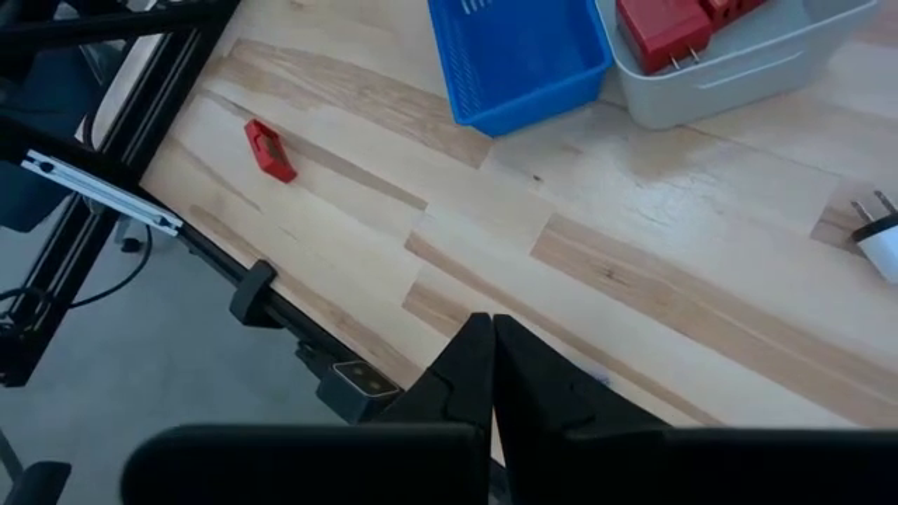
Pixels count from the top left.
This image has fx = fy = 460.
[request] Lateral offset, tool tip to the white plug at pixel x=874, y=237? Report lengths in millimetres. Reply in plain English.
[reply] To line the gripper up with the white plug at pixel x=874, y=237, it needs to move 227 millimetres right.
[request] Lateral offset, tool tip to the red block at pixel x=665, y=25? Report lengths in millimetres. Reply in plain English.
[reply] To line the gripper up with the red block at pixel x=665, y=25, it needs to move 139 millimetres right.
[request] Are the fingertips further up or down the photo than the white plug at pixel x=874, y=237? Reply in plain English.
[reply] In the photo, the fingertips appear further down.
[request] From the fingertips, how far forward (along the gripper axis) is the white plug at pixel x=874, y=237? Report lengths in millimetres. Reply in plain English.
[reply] The approach depth from the fingertips to the white plug at pixel x=874, y=237 is about 145 millimetres.
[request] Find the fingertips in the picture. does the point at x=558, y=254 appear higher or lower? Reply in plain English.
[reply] In the picture, the point at x=558, y=254 appears higher than the fingertips.
